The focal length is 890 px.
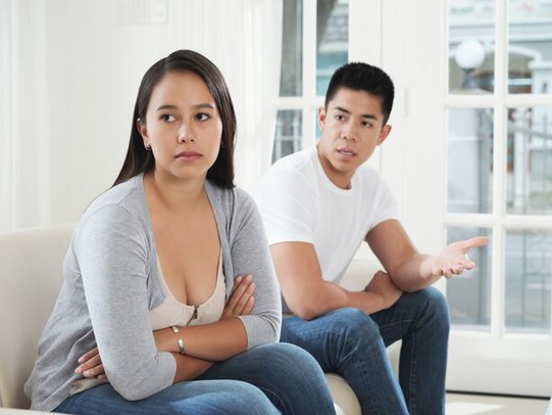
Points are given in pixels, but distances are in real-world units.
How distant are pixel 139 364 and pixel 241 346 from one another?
0.27 metres

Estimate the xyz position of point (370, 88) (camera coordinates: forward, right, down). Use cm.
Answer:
(247, 27, -33)

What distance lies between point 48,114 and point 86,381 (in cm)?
230

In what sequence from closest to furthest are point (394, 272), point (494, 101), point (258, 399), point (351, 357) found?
1. point (258, 399)
2. point (351, 357)
3. point (394, 272)
4. point (494, 101)

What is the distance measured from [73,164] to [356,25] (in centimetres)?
130

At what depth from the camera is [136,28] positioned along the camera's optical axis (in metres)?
3.61

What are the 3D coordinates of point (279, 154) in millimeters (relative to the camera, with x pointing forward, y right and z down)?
(3606, 13, -214)

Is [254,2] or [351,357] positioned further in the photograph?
[254,2]

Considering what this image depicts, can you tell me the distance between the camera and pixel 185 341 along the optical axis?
1.67 m

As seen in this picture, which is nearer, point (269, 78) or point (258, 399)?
point (258, 399)

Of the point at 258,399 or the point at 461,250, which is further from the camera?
the point at 461,250

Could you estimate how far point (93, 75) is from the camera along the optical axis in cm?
367

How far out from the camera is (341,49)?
3526mm

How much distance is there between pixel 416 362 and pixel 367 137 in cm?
63

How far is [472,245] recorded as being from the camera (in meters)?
2.26

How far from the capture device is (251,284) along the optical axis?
72.2 inches

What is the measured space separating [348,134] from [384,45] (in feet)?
3.68

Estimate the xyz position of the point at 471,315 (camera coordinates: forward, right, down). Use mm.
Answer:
(3942, 874, 480)

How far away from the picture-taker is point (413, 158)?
3402 mm

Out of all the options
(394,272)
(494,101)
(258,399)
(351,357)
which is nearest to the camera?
(258,399)

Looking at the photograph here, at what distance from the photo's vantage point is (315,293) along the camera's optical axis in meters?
2.19

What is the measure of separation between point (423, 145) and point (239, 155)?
2.34 ft

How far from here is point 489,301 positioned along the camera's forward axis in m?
4.23
